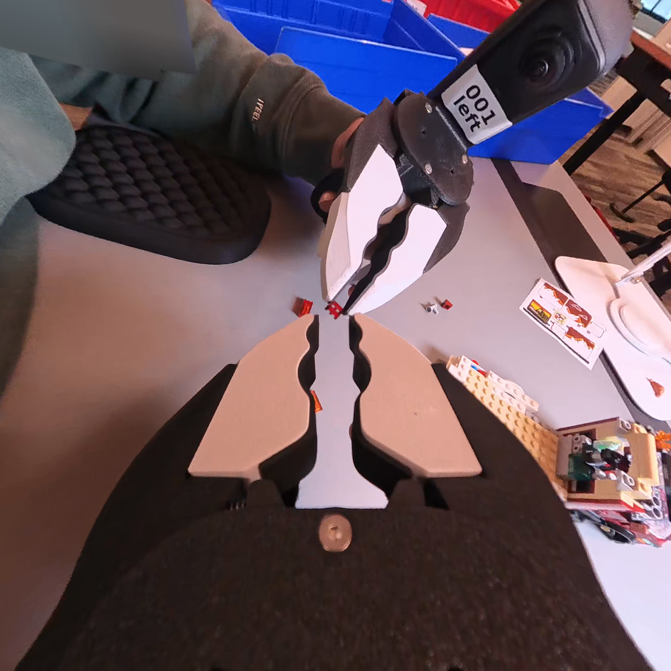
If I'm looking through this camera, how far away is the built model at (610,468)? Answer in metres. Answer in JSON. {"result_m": 0.190}
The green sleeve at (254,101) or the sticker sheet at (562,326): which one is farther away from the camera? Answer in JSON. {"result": "sticker sheet"}
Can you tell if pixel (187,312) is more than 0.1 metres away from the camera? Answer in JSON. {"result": true}
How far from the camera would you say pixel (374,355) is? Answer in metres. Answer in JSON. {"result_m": 0.099}
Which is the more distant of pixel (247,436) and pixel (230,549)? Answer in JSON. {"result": "pixel (247,436)"}
